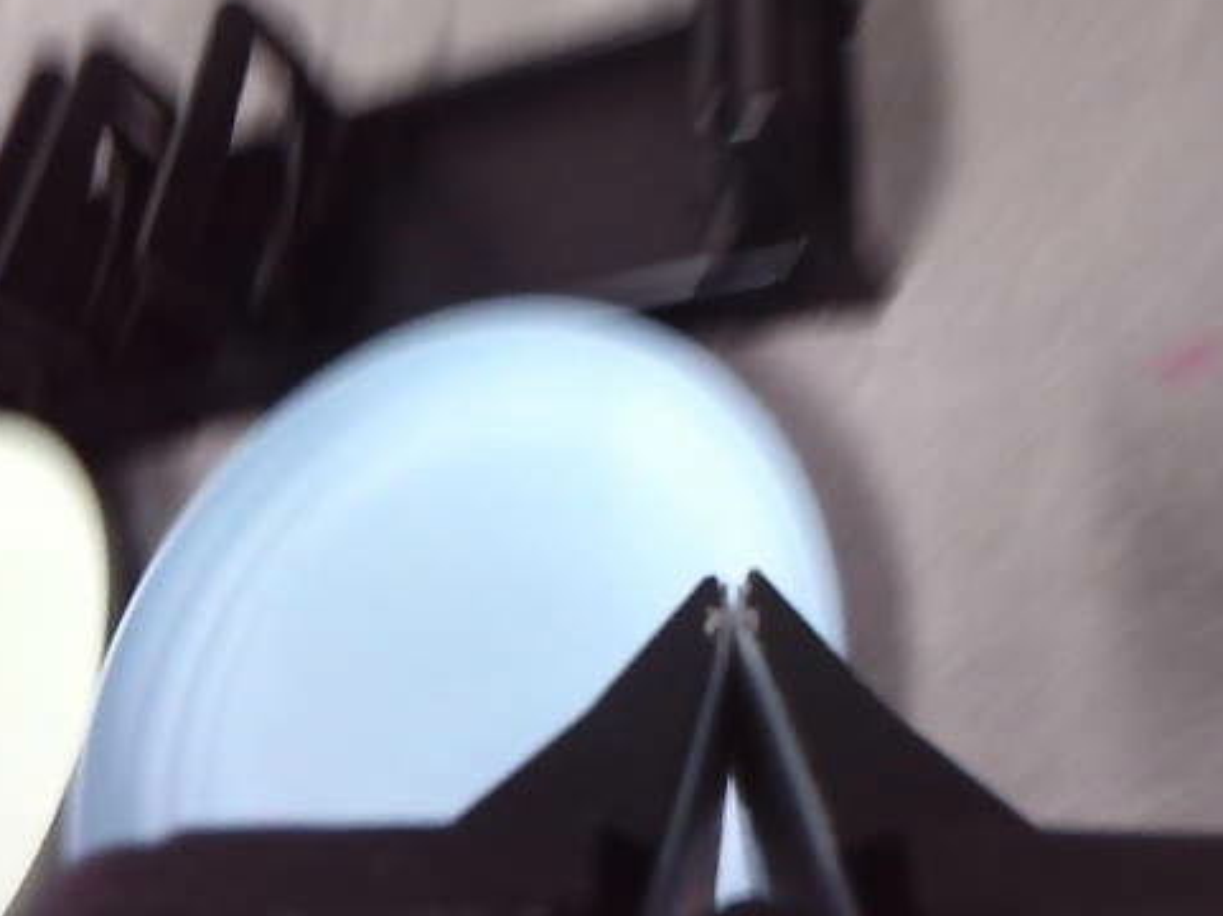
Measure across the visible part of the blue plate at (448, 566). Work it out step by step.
True span ~ 19.3 cm
Edges: (96, 712), (776, 426)
Span in the image = sqrt((776 - 96)**2 + (712 - 426)**2) = 738 px
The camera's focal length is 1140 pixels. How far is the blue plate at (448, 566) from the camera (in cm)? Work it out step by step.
Depth = focal length * true span / span in the image = 1140 * 19.3 / 738 = 29.8 cm
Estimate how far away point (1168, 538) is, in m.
0.239
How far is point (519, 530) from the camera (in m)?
0.305
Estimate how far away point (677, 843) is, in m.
0.086
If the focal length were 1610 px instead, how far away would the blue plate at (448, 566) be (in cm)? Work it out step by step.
Depth = focal length * true span / span in the image = 1610 * 19.3 / 738 = 42.1 cm
